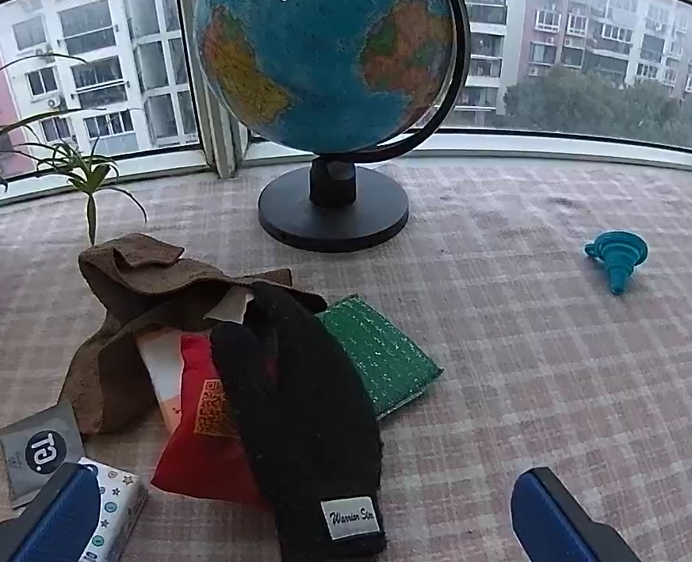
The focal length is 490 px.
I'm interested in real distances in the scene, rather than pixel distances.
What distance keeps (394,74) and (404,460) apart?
0.934ft

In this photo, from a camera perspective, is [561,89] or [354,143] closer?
[354,143]

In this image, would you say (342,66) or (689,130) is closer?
(342,66)

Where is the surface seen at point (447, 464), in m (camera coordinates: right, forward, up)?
(0.074, 0.325, -0.128)

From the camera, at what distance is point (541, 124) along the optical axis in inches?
27.71

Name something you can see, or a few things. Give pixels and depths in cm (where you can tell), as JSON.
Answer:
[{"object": "black knit hat", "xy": [302, 419], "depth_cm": 27.2}, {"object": "globe", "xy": [330, 39], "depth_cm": 32.3}, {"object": "brown cloth", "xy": [135, 324], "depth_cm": 33.8}, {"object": "red pouch", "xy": [203, 439], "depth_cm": 26.3}, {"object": "teal funnel", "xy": [615, 261], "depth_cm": 46.6}, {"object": "star-print tissue pack", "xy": [112, 518]}]

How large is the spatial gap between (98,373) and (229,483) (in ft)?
0.533

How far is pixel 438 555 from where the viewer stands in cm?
27.4

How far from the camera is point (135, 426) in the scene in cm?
34.0

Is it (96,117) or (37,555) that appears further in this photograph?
(96,117)

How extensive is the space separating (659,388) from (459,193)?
337mm

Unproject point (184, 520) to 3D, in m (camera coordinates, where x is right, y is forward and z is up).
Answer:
(-0.107, 0.287, -0.159)

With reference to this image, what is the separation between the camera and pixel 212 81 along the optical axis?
1.295ft

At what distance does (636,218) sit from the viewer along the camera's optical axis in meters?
0.581

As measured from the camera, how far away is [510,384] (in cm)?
37.8

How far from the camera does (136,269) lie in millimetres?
337

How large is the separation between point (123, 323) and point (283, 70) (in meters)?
0.238

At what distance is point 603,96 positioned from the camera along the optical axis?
2.212ft
